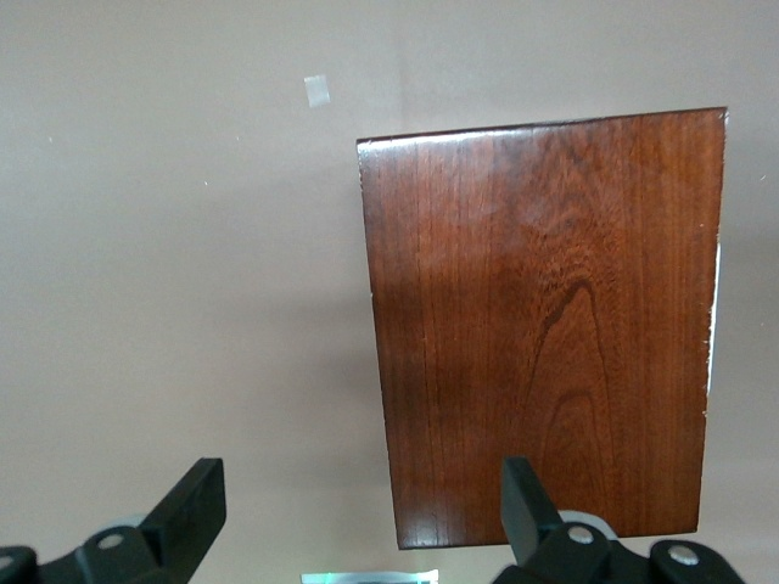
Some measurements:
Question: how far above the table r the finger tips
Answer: 40.8 centimeters

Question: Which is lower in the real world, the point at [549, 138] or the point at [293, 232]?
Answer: The point at [293, 232]

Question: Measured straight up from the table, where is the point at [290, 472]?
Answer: 0.0 centimeters

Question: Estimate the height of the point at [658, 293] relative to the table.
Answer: 20.9 centimeters

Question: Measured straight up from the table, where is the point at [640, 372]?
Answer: 20.9 centimeters

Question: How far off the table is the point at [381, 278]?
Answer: 21.0 centimeters

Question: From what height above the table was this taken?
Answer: 55.4 centimeters

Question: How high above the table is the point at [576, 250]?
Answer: 20.9 centimeters

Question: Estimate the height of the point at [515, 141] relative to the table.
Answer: 20.9 centimeters

